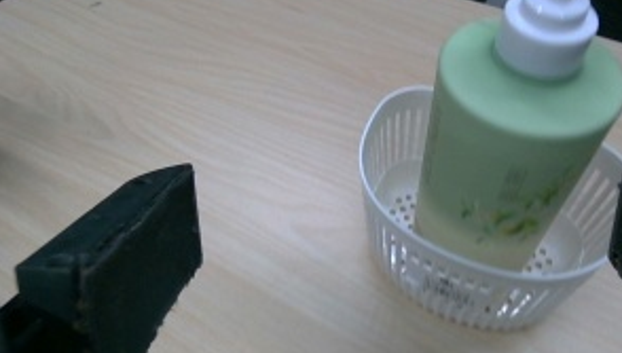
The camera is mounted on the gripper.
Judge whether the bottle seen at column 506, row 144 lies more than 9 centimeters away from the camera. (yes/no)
Yes.
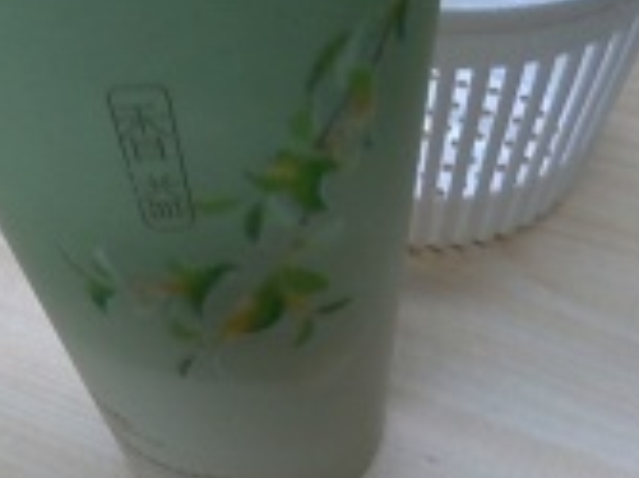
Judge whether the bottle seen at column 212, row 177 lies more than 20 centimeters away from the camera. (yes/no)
No.
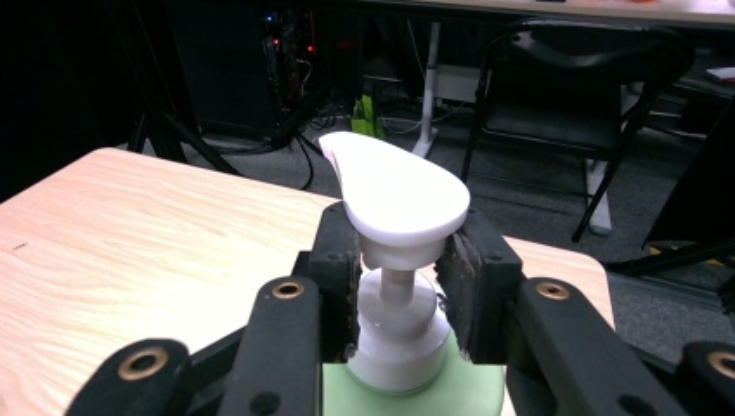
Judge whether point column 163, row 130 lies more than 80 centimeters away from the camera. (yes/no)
Yes.
